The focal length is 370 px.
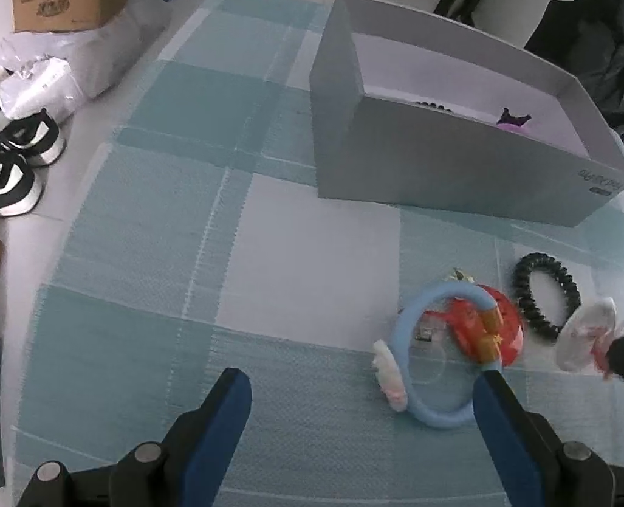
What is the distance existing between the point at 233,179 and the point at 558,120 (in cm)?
22.8

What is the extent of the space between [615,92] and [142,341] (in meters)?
0.549

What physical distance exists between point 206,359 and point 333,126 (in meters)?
0.105

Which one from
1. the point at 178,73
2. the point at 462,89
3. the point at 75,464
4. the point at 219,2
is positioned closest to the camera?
the point at 75,464

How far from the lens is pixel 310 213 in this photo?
0.169 meters

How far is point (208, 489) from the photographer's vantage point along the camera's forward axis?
0.237 ft

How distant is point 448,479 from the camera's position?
124mm

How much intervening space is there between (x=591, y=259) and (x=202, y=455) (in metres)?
0.252

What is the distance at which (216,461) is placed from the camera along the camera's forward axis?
0.264ft

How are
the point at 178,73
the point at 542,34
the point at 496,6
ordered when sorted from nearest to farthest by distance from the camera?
the point at 178,73 → the point at 542,34 → the point at 496,6

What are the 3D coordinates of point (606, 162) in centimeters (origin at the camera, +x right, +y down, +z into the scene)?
(18.4, -6.4, 17.9)

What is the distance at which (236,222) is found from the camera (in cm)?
15.8

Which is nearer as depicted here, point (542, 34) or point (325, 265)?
point (325, 265)

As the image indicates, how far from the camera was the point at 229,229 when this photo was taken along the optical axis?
0.512 ft

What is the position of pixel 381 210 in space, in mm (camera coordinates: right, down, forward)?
(33, -21, 178)

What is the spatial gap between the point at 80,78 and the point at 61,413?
78.7 centimetres

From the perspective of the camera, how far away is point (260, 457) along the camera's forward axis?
117 mm

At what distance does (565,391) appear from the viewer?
152 millimetres

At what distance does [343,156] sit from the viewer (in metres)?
0.149

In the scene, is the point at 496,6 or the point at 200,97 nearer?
the point at 200,97

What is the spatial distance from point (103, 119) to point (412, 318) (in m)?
0.795

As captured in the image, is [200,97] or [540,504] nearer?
[540,504]

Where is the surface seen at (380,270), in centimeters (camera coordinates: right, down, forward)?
(3.0, 0.7, 16.3)
